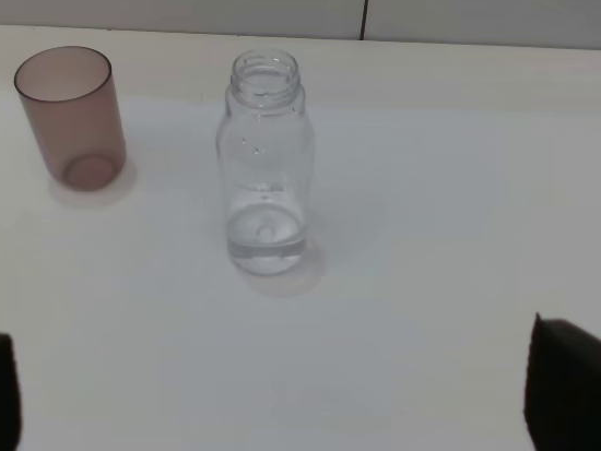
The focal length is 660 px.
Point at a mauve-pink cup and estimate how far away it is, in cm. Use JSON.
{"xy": [71, 118], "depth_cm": 47.4}
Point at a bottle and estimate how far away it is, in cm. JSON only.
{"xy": [267, 161], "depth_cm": 40.5}
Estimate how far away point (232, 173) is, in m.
0.421
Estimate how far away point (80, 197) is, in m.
0.527
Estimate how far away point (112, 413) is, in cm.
39.9
